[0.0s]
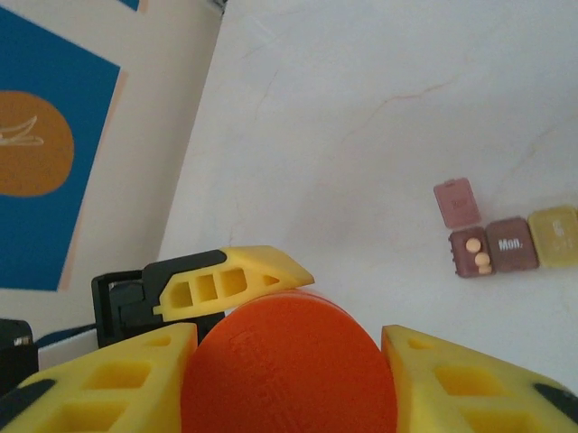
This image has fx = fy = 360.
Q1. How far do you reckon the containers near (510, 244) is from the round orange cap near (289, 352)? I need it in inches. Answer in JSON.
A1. {"result_in": 9.6}

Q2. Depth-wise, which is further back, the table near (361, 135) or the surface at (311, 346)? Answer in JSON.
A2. {"result": "table near (361, 135)"}

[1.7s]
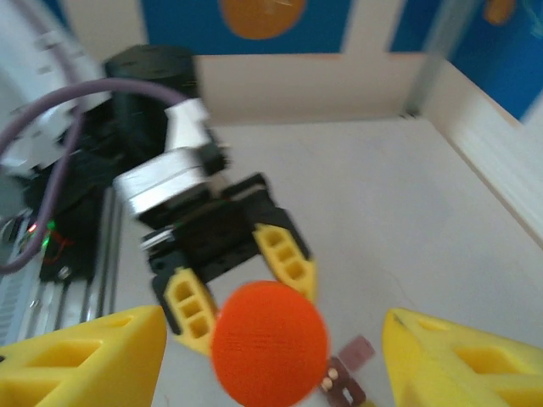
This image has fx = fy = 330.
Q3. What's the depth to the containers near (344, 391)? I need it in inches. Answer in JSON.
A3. {"result_in": 15.0}

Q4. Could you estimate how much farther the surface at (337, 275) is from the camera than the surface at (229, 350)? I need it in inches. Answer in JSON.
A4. {"result_in": 14.8}

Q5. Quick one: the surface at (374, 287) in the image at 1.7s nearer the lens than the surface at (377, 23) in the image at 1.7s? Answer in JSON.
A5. {"result": true}

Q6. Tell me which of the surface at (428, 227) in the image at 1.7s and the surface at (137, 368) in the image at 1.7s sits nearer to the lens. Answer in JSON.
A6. {"result": "surface at (137, 368) in the image at 1.7s"}

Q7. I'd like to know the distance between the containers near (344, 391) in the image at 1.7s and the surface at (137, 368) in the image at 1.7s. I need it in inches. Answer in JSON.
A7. {"result_in": 14.6}

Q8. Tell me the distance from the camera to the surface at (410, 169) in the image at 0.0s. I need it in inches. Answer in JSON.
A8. {"result_in": 13.9}

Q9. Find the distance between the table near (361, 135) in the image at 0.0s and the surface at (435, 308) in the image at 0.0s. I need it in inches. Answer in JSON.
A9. {"result_in": 7.9}

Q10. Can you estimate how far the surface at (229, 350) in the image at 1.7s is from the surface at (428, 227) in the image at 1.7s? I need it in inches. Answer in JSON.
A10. {"result_in": 21.4}

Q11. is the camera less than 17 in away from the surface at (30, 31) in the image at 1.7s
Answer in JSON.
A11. {"result": true}

